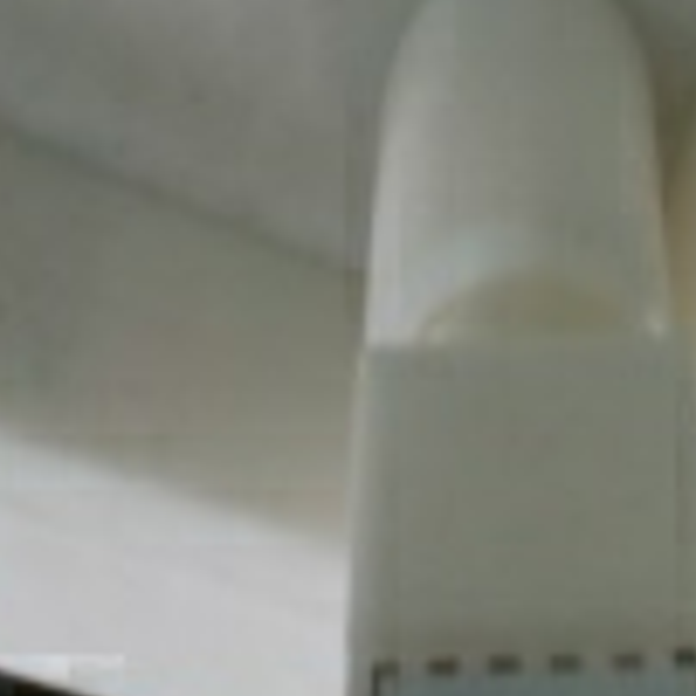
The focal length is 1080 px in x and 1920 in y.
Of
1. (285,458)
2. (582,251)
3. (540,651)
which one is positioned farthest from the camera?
(285,458)

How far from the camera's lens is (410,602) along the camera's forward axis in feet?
0.25

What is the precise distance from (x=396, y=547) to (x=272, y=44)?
0.194 feet

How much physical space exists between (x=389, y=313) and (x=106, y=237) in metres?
0.04

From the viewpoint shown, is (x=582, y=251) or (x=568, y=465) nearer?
(x=568, y=465)

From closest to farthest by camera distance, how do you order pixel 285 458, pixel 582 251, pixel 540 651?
pixel 540 651 < pixel 582 251 < pixel 285 458

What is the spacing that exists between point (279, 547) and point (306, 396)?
0.47 inches

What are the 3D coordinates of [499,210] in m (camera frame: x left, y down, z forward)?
(-0.015, -0.007, 0.103)

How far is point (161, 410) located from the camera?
12.9cm

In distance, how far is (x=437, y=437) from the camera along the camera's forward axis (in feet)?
0.26

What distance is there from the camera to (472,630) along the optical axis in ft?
0.24

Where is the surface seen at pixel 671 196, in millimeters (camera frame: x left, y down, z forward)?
(-39, -10, 129)

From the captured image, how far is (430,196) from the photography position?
10.8 centimetres

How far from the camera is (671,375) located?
0.264 feet

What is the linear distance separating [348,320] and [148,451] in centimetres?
2.7

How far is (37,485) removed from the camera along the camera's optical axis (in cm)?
12.7

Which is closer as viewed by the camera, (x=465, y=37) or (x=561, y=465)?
(x=561, y=465)

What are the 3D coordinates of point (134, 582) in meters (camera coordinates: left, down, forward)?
(0.025, 0.016, 0.132)

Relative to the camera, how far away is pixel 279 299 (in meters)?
0.14

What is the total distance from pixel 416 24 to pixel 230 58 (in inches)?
0.90

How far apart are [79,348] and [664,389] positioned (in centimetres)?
7.4

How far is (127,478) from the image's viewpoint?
4.94 inches

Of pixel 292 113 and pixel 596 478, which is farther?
pixel 292 113
